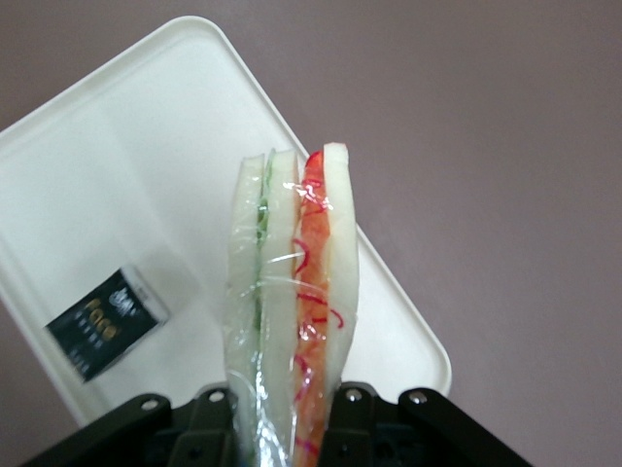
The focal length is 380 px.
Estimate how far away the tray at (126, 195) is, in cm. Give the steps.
Physical size ≈ 27.4 cm
Edge pixels: (16, 320), (294, 135)
Apparent size = √((294 − 16)² + (320 − 135)²) = 334 px
Depth = focal length × physical size ÷ apparent size = 380 × 27.4 ÷ 334 = 31.2 cm
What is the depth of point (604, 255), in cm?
30.9
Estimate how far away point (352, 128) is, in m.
0.316
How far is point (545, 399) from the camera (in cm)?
30.2
